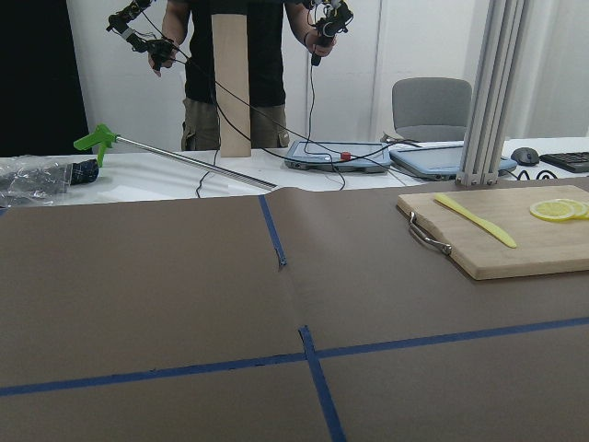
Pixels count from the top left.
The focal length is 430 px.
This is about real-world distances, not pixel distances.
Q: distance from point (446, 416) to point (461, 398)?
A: I get 2.4 centimeters.
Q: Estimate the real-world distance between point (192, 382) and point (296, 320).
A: approx 11.3 centimeters
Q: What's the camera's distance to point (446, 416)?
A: The camera is 30.5 centimeters from point (446, 416).
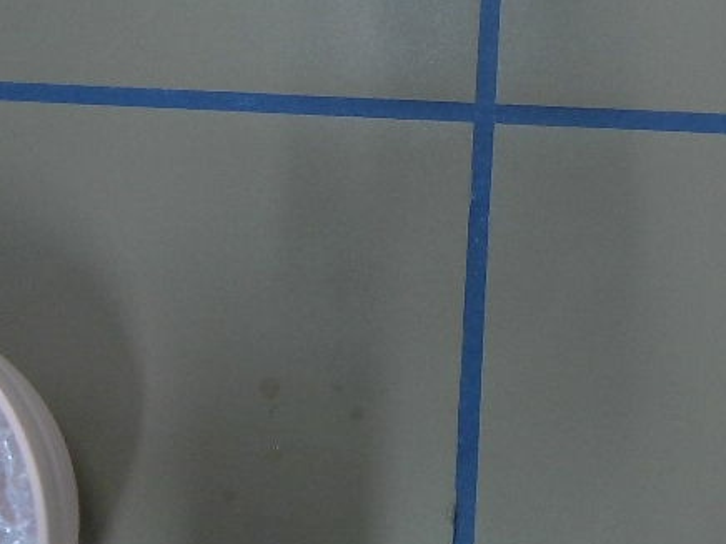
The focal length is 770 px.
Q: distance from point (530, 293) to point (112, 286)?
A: I get 20.5 centimeters.
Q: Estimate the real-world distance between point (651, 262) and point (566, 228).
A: approx 4.3 centimeters
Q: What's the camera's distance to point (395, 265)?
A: The camera is 37.5 centimeters from point (395, 265).
